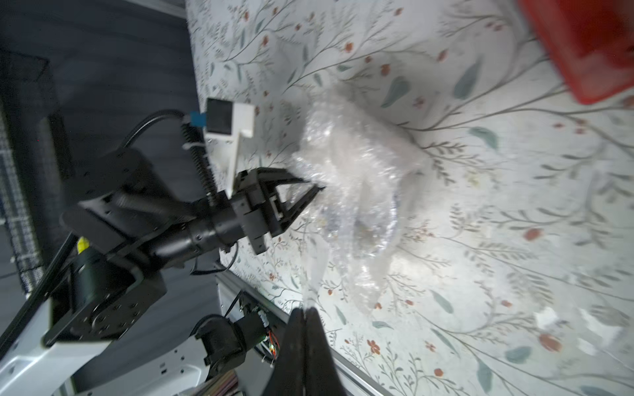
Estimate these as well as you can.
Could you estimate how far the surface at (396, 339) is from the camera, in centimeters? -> About 27.0 centimeters.
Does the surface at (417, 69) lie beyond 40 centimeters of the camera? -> No.
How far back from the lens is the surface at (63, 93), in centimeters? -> It's 49.6 centimeters away.
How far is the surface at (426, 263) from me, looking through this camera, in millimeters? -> Looks like 230 millimeters.
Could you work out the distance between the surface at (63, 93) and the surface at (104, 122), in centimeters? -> roughly 8.4 centimeters
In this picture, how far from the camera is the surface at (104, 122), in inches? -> 21.4 inches.
